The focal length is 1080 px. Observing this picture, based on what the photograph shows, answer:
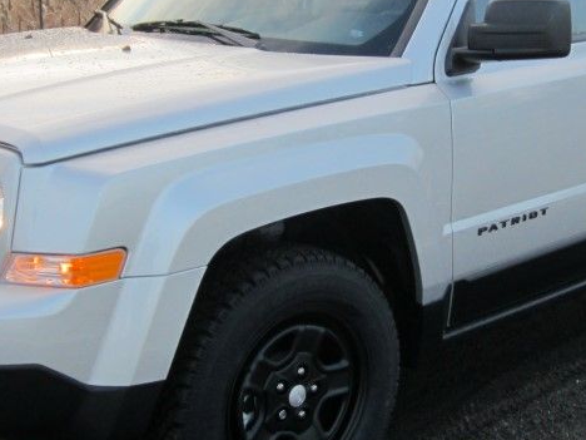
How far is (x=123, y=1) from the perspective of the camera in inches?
176

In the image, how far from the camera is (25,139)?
8.97 feet

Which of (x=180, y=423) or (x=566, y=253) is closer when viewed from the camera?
(x=180, y=423)

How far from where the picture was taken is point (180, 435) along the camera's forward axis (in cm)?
299

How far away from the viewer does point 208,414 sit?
3.01m

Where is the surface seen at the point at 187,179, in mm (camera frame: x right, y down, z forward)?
(-276, -106, 2850)

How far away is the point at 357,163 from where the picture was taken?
322cm

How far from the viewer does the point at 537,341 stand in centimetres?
482

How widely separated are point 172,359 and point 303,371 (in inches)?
21.8

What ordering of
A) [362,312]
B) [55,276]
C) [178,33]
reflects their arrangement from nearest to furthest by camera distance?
[55,276], [362,312], [178,33]

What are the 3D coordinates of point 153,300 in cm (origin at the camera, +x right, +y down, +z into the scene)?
(-35, 20, 279)

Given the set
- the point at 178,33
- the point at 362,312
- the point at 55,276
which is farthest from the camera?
the point at 178,33

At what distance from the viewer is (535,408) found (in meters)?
4.14

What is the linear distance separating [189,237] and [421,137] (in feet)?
3.10

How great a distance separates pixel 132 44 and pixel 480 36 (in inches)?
48.8

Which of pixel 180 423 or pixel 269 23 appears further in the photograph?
pixel 269 23

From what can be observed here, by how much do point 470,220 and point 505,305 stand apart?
469 mm

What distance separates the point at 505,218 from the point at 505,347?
1.15m

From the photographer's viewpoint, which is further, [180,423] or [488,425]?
[488,425]

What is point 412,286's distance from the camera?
357cm

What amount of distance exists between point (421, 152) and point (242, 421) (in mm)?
996

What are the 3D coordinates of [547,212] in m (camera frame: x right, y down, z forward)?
(0.93, -0.03, 3.94)

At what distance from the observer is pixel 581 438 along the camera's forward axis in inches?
154
